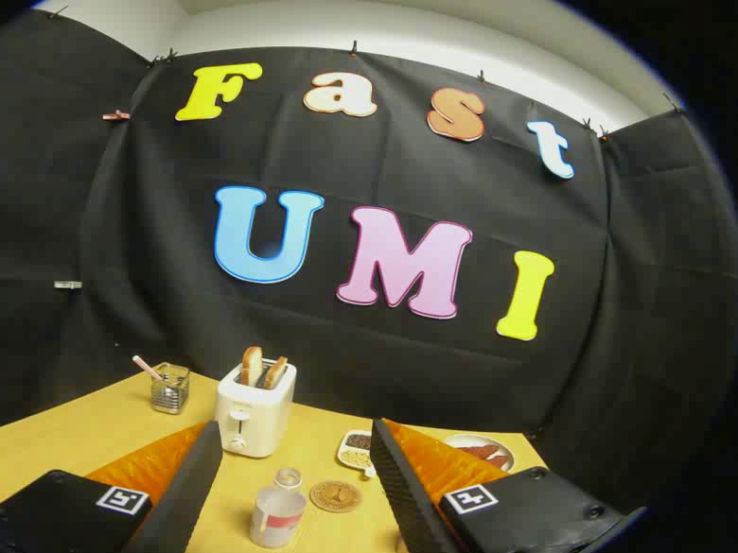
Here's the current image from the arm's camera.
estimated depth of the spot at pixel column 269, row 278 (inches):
32.5
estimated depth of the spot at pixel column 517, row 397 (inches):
35.3
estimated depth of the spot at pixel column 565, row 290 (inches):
35.7
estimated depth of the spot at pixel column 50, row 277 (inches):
22.5
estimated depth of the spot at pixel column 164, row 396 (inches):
20.0
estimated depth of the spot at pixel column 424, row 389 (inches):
34.2
